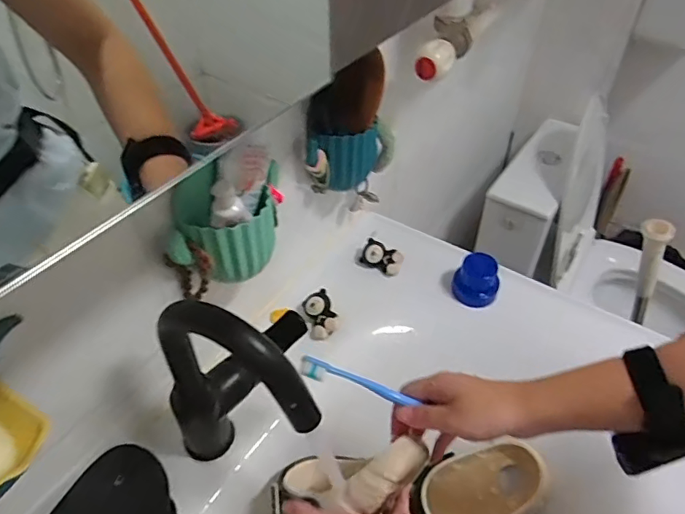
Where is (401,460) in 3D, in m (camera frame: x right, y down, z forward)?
(0.049, 0.166, 0.420)

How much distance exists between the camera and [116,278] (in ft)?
1.641

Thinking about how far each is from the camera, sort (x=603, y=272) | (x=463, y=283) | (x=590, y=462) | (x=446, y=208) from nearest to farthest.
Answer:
(x=590, y=462), (x=463, y=283), (x=603, y=272), (x=446, y=208)

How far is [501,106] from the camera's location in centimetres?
126.1

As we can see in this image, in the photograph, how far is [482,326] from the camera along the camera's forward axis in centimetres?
65.3

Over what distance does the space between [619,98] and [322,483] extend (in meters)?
1.185

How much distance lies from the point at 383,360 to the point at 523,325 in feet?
0.608

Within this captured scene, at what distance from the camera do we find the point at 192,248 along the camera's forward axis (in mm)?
455

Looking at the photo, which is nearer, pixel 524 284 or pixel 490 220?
pixel 524 284

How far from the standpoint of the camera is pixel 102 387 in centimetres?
50.0

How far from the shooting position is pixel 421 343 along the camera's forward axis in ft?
2.159

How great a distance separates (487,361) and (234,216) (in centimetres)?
39.3

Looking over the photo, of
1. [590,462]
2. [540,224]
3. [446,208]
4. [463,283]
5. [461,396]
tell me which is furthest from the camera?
[446,208]

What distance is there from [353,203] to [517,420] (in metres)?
0.387

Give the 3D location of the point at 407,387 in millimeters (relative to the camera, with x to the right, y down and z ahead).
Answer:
(59, 116, 455)

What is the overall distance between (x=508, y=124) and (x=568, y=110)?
149 mm

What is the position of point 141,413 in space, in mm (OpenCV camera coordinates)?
(-194, 153, 519)

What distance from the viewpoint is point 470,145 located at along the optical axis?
4.501 ft

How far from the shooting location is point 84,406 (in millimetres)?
490

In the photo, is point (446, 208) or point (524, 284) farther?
point (446, 208)

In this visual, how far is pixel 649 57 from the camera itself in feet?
3.669

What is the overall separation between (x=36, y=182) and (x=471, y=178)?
1.114 metres

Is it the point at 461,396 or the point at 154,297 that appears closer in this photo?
the point at 461,396
